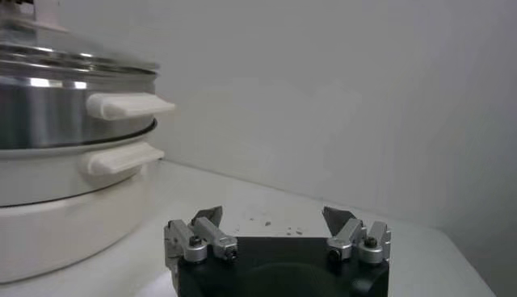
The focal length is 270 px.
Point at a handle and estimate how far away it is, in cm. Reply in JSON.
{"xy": [108, 106], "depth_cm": 25.2}
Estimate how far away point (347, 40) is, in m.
0.499
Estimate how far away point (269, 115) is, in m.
0.569
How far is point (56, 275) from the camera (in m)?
0.289
